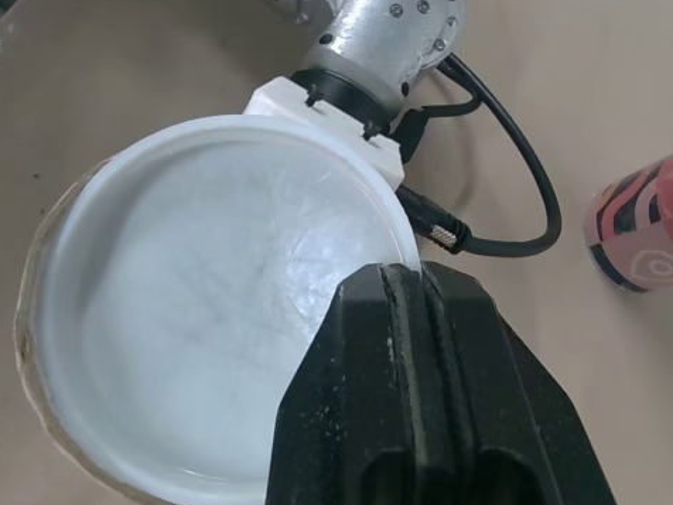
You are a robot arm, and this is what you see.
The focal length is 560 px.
<question>From where this photo was taken, how far away is the white lid located at column 219, row 313?</question>
<answer>About 4.3in</answer>
<question>So is the spot at column 191, row 245 further from the camera than 1.8in, would you say? Yes or no?</question>
<answer>Yes</answer>
<question>Tell me if the spot at column 0, row 37 is nearer to the camera than 20in. Yes or no?</question>
<answer>Yes</answer>
<question>How far does the camera sit from the spot at column 103, row 225?</question>
<answer>About 4.1in</answer>
<question>How far into the scene is the spot at column 228, row 79, counting from the camera?</question>
<answer>About 10.4in</answer>
